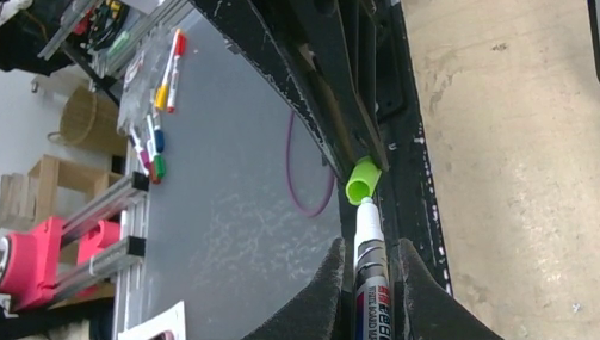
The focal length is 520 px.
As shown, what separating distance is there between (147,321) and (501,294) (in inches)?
21.14

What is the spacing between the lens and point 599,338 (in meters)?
0.317

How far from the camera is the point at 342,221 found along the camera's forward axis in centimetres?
52.0

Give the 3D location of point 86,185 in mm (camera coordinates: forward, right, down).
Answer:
(2625, -994, 77)

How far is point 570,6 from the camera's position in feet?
1.315

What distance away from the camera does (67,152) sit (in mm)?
2819

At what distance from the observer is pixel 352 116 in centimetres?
22.1

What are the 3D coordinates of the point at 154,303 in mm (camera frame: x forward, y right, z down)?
(756, -200, 188)

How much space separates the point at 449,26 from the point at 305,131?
0.659 ft

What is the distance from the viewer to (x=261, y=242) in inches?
23.97

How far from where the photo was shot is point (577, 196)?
35.4 centimetres

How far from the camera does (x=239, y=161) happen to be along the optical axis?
2.274 ft

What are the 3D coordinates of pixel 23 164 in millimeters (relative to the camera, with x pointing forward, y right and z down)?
(2688, -1300, -24)

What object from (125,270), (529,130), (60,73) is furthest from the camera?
(60,73)

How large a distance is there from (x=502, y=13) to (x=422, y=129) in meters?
0.126

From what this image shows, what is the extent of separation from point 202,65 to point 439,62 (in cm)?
45.8

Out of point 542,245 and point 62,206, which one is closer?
point 542,245

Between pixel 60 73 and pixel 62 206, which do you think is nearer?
pixel 62 206

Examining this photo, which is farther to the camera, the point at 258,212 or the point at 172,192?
the point at 172,192

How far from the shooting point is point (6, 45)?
5.666 feet

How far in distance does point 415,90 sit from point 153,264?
1.580 feet

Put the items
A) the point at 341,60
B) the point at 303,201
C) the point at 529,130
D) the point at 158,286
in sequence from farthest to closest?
the point at 158,286, the point at 303,201, the point at 529,130, the point at 341,60

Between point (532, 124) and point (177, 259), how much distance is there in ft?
1.699
